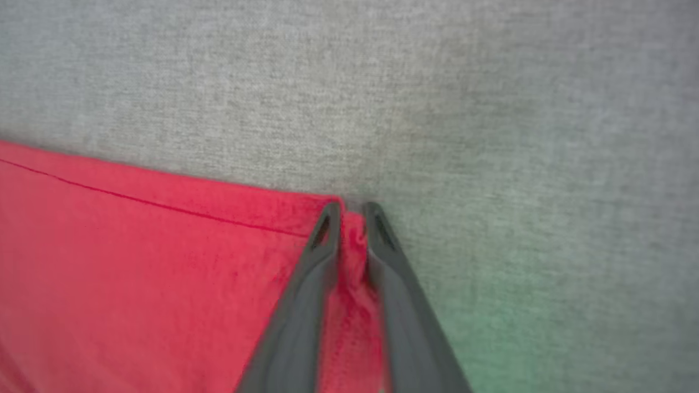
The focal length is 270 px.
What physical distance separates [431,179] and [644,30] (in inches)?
2.88

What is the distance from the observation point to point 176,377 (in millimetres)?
107

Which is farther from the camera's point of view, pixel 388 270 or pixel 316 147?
pixel 316 147

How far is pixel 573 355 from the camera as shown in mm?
84

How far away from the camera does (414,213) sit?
3.45 inches

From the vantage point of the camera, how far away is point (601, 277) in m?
0.080

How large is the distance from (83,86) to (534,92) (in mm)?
172

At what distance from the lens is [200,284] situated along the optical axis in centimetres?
10.1

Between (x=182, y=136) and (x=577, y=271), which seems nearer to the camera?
(x=577, y=271)

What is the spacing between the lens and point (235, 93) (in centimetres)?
9.6

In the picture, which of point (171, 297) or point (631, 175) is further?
point (171, 297)

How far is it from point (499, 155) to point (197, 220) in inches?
4.13

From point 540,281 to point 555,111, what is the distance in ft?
0.169

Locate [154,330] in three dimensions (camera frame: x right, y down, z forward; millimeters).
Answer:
(-79, 54, 107)

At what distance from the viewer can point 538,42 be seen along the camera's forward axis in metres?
0.077

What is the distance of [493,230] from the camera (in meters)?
0.084

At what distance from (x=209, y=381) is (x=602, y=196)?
151mm

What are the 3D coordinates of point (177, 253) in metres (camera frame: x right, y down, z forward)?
(-0.065, 0.021, 0.101)

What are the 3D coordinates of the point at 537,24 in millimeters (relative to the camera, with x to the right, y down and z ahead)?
(55, -50, 76)

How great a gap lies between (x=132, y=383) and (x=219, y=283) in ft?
0.228

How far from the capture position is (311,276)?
6.8cm
